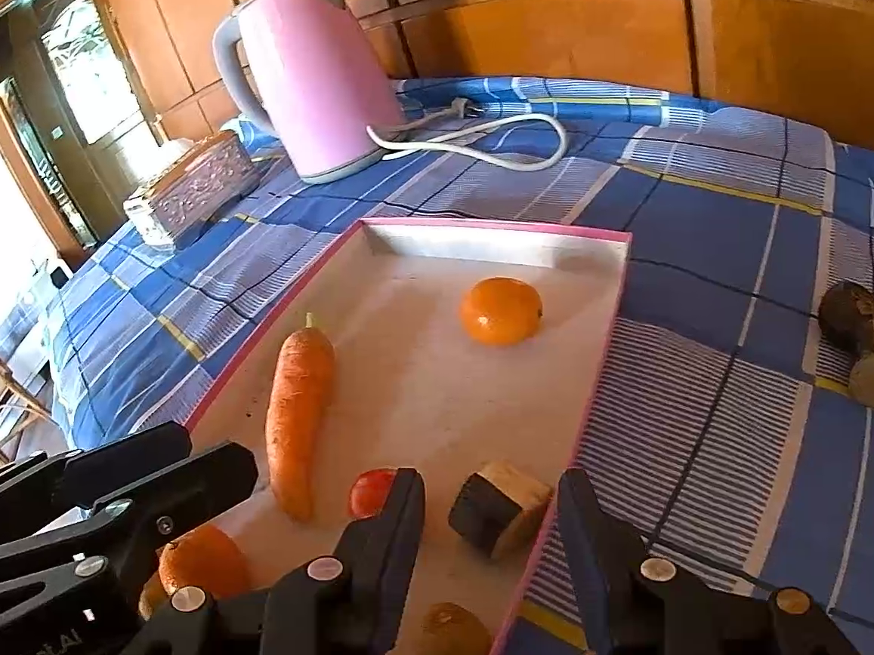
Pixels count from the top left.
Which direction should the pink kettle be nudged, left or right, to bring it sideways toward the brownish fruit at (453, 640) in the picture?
right
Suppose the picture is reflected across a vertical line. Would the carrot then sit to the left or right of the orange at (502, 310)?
right
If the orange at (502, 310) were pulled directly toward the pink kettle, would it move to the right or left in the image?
left
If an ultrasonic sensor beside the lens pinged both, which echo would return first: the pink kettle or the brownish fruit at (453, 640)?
the brownish fruit
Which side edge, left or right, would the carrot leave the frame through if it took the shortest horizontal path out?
left
